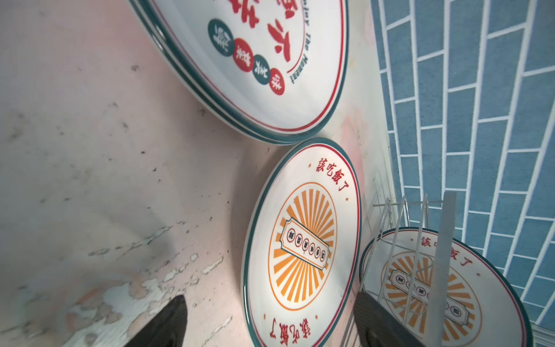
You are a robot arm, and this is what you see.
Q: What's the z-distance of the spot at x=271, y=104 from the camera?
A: 0.145 meters
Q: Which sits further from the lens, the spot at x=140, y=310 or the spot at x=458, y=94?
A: The spot at x=458, y=94
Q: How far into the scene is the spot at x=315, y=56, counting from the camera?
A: 0.180 meters
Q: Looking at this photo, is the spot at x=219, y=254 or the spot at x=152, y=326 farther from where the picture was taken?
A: The spot at x=219, y=254
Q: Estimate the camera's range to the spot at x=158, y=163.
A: 0.107 meters
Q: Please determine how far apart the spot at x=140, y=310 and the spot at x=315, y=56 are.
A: 0.222 meters
